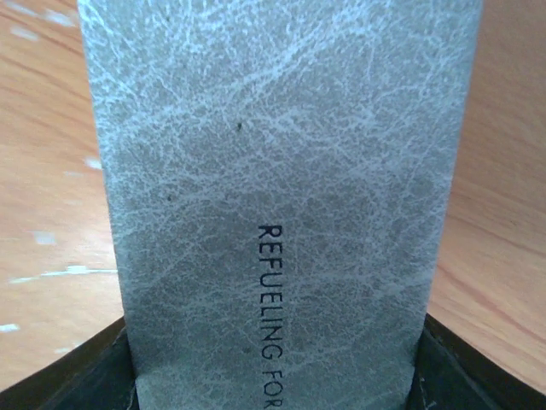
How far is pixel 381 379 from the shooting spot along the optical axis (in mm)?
75

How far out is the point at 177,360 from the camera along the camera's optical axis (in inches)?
2.77

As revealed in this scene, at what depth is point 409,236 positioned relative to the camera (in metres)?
0.064

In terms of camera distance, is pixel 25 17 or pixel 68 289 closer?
pixel 25 17

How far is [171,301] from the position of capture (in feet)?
0.216

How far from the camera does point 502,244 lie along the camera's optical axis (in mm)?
130

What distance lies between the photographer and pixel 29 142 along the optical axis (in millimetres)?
144

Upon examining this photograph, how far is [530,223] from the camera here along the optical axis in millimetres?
127

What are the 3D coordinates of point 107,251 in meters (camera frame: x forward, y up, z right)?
(0.151, -0.022, -0.075)

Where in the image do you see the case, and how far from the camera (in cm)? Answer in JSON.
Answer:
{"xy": [273, 128], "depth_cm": 5.6}

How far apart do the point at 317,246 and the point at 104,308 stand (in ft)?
0.444

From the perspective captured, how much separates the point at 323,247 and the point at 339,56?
3.3 cm

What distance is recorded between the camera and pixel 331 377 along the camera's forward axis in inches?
2.91

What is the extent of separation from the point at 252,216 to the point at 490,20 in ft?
0.382

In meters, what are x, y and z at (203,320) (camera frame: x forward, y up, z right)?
(0.067, -0.024, -0.014)

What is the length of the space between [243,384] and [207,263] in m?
0.031

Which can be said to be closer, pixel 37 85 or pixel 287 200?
pixel 287 200

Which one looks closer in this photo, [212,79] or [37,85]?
[212,79]
